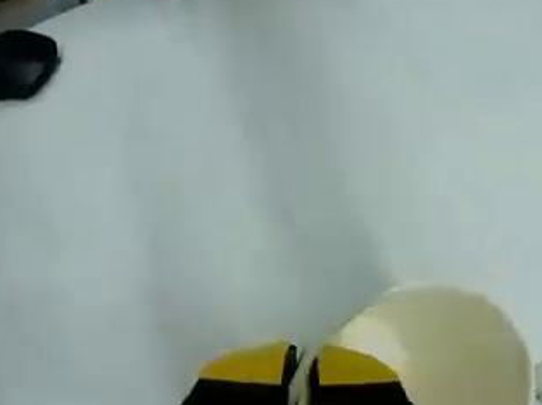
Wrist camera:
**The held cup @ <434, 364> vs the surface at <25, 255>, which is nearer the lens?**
The held cup @ <434, 364>

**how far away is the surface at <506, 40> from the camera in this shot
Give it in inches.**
10.3 inches

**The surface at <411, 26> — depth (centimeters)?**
26.2 centimeters

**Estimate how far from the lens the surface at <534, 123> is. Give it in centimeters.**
22.4 centimeters

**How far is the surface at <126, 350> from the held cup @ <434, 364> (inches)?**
5.7 inches

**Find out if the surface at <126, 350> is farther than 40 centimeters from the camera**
No

